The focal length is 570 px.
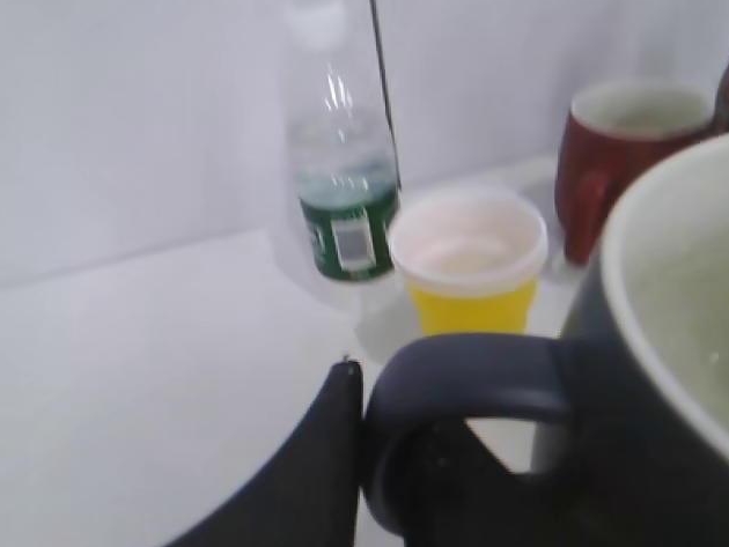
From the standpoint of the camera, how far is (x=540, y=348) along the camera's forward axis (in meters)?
0.088

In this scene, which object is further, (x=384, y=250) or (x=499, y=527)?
(x=384, y=250)

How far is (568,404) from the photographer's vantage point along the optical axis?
0.264 feet

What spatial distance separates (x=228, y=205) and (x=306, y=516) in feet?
1.254

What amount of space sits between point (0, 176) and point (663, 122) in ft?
1.394

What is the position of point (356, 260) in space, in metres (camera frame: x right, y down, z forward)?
(-0.004, -0.007, 0.322)

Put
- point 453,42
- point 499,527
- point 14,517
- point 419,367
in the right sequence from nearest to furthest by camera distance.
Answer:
point 499,527 → point 419,367 → point 14,517 → point 453,42

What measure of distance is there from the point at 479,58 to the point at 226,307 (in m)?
0.253

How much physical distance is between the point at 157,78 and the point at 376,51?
5.79 inches

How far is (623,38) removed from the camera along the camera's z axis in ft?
1.411

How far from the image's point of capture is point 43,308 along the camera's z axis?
1.304 ft

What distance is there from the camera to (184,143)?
39.5 centimetres

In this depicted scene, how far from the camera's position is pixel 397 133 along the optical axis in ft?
1.415

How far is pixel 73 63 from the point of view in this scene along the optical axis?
0.350m

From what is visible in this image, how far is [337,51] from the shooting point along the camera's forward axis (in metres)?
0.281

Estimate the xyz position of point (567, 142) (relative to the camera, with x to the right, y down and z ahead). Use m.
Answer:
(0.123, -0.079, 0.344)

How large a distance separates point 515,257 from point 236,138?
226mm

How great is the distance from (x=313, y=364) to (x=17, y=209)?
242 millimetres

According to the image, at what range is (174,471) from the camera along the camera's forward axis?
10.91 inches

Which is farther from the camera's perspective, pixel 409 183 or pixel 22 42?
pixel 409 183

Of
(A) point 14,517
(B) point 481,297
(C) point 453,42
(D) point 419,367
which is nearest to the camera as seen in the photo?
(D) point 419,367

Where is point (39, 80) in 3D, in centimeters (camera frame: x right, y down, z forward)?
(-20.0, -11.9, 35.2)

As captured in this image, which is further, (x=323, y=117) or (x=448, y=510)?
(x=323, y=117)
